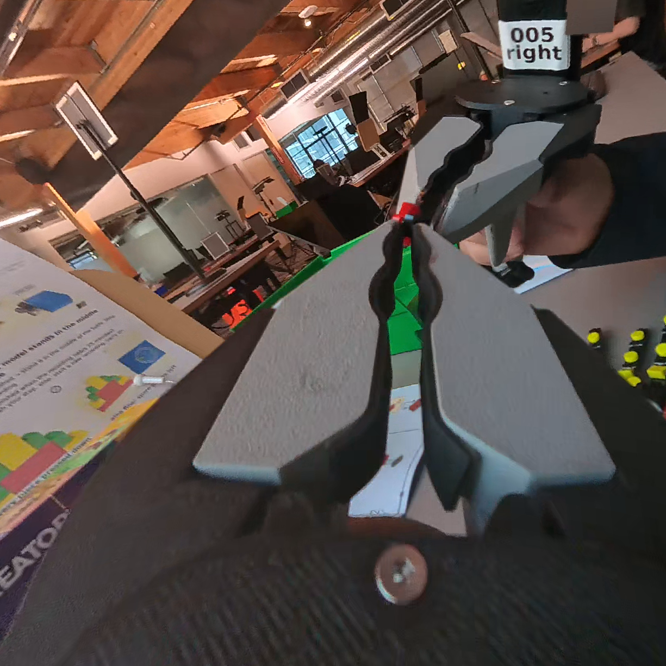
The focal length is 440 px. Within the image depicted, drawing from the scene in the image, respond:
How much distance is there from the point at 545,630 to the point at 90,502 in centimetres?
6.0

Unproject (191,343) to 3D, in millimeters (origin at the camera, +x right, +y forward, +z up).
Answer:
(-133, 472, -5)

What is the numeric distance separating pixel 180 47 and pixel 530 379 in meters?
5.424

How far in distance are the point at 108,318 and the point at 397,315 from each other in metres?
0.271

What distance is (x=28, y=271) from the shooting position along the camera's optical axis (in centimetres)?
45.9

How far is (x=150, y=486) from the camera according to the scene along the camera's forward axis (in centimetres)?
7.2

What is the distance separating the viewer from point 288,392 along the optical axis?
8.1cm

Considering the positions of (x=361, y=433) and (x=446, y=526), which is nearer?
(x=361, y=433)

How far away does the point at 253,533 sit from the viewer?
66mm

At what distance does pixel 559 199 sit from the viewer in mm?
227

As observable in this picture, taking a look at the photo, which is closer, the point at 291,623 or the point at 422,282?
the point at 291,623

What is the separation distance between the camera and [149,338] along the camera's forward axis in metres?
0.457

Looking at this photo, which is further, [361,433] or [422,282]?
[422,282]

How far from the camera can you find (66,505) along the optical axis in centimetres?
27.0

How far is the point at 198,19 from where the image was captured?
412.3 cm

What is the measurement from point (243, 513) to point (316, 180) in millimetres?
4064

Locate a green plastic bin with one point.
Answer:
(402, 311)

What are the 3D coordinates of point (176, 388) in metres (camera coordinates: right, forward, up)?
(-0.026, 0.085, -0.009)
